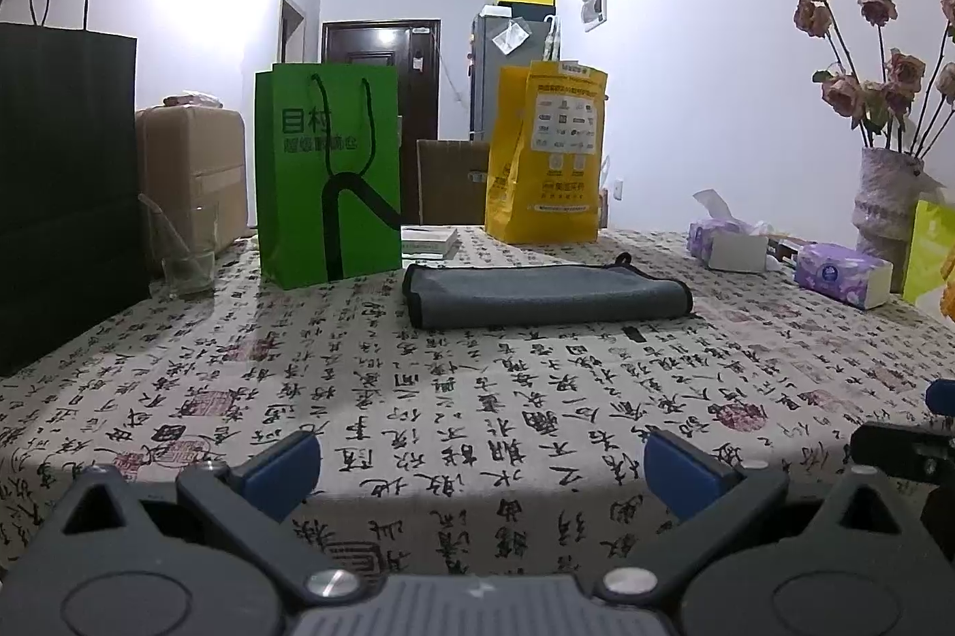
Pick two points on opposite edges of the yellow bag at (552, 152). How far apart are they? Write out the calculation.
Real size ≈ 19.2 cm
Edge pixels: (491, 149), (601, 156)
Size in pixels = √((601 − 491)² + (156 − 149)²) = 110 px
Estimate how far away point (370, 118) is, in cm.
58.4
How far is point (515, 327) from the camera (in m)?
0.481
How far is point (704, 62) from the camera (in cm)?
140.7
